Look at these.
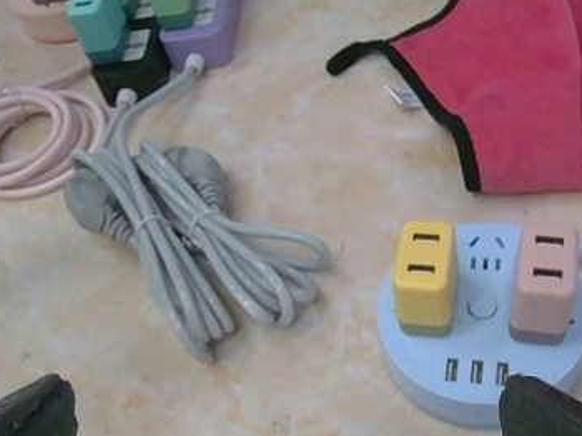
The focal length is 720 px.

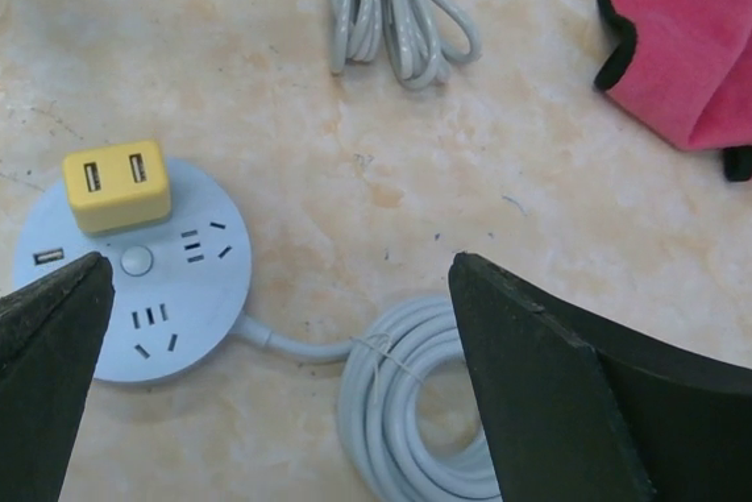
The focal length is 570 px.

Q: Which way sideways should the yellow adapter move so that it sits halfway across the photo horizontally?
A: Right
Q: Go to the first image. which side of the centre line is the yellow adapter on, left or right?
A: Right
